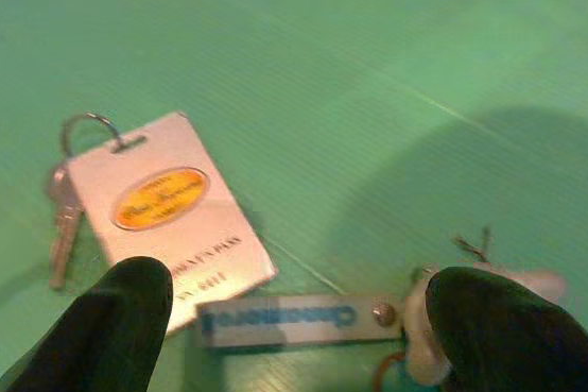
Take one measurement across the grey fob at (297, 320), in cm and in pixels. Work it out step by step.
Real size ~ 1.7 cm
Edges: (296, 295), (298, 346)
Size in the image = sqrt((298 - 296)**2 + (346 - 295)**2) = 51 px
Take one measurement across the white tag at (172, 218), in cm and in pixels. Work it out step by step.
Real size ~ 5.2 cm
Edges: (106, 254), (228, 188)
Size in the image = sqrt((228 - 106)**2 + (254 - 188)**2) = 139 px
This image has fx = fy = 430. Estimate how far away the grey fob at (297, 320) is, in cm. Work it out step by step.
Depth = focal length * real size / size in the image = 430 * 1.7 / 51 = 14.3 cm
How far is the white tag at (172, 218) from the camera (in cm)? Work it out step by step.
Depth = focal length * real size / size in the image = 430 * 5.2 / 139 = 16.1 cm
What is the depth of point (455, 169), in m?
0.166
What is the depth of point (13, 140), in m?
0.194
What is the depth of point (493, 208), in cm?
15.8
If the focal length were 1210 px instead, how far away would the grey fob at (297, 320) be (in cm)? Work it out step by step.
Depth = focal length * real size / size in the image = 1210 * 1.7 / 51 = 40.3 cm
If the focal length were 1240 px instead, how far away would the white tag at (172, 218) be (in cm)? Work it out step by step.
Depth = focal length * real size / size in the image = 1240 * 5.2 / 139 = 46.4 cm
